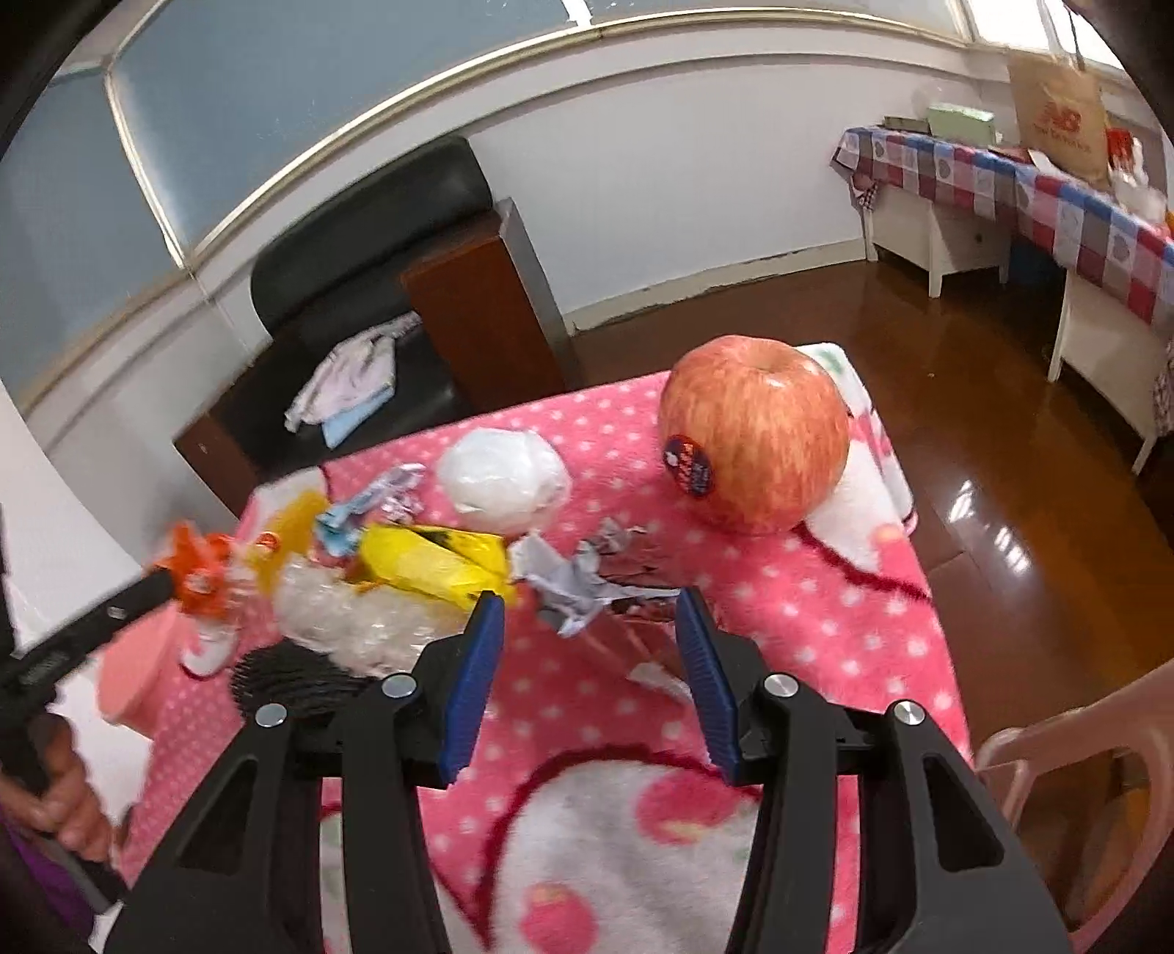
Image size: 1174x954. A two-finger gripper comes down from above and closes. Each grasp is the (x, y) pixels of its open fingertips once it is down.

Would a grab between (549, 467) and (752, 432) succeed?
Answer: No

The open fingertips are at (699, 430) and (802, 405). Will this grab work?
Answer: No

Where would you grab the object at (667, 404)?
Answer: [[646, 456], [852, 404]]

